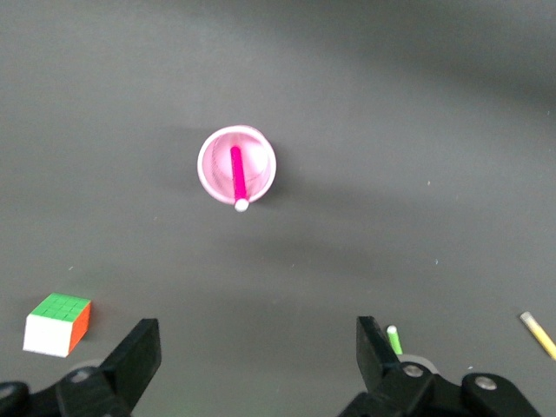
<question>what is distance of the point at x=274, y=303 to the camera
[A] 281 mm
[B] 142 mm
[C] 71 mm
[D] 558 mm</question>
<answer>[D] 558 mm</answer>
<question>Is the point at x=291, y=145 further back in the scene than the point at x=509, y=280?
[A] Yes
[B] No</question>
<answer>[B] No</answer>
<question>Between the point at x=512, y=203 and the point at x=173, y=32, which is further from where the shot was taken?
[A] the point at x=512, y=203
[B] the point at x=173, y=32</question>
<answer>[A] the point at x=512, y=203</answer>
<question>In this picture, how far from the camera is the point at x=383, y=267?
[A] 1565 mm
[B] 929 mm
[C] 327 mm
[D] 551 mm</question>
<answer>[D] 551 mm</answer>
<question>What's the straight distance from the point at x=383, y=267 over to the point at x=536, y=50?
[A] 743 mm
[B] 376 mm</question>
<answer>[B] 376 mm</answer>
